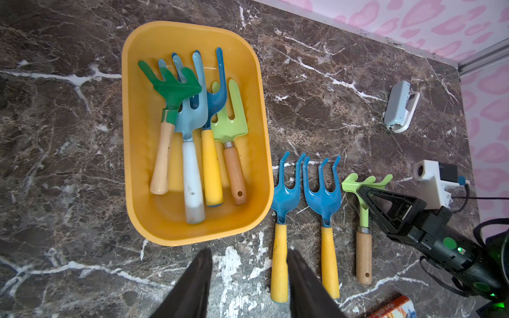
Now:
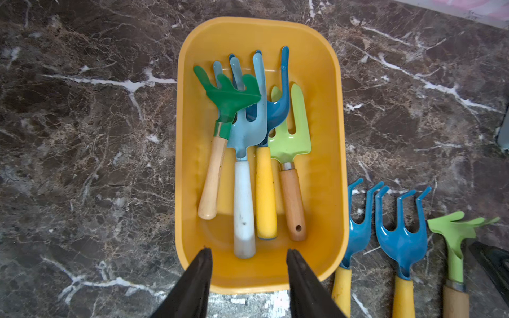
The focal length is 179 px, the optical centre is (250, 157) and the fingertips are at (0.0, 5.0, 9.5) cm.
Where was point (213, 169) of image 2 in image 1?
[162, 150]
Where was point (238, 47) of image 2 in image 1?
[178, 46]
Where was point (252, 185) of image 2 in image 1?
[198, 162]
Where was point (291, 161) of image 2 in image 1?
[231, 141]
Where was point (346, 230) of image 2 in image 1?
[272, 189]
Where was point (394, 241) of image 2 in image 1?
[318, 199]
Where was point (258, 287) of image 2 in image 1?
[206, 236]
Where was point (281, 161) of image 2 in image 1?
[223, 142]
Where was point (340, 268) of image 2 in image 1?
[276, 224]
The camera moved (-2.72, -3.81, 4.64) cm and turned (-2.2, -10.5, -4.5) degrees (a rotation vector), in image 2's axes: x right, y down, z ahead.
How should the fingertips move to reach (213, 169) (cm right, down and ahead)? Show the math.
In image 1: (162, 150)
Lens distortion: small
Corrected for the turn = (162, 150) rotated by (2.2, 10.5, 4.5) degrees = (201, 139)
Shift in y = 139 - 169 = -30 px
Pixels from centre = 139 - 157 = -18 px
Depth = (focal length * move down - pixels from centre * move ahead) / shift = (179 * (-3.81) - (-18) * 4.64) / (-30) = (-681.99 - (-83.52)) / (-30) = -598.47 / (-30) = 19.9 cm
Right of the camera = (x - centre x) * depth / focal length = (213 - 250) * 19.9 / 179 = -4.1 cm
Down from the camera = (y - centre y) * depth / focal length = (169 - 157) * 19.9 / 179 = 1.3 cm
Offset = (right, down, depth) - fingertips = (-4.1, 1.3, 19.9) - (0.0, 5.0, 9.5) = (-4.1, -3.7, 10.4) cm
Would the fingertips close on that exact spot? no
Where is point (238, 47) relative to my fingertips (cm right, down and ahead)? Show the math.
In image 1: (178, 46)
Lens distortion: small
Corrected for the turn = (178, 46) rotated by (2.2, 10.5, 4.5) degrees = (221, 38)
Shift in x = 221 - 238 = -17 px
Pixels from centre = 221 - 250 = -29 px
Depth = (focal length * move right - pixels from centre * move ahead) / shift = (179 * (-2.72) - (-29) * 4.64) / (-17) = (-486.88 - (-134.56)) / (-17) = -352.32 / (-17) = 20.7 cm
Right of the camera: about -1.4 cm
Down from the camera: about -12.1 cm
Offset = (right, down, depth) - fingertips = (-1.4, -12.1, 20.7) - (0.0, 5.0, 9.5) = (-1.4, -17.1, 11.2) cm
Would the fingertips close on that exact spot? no
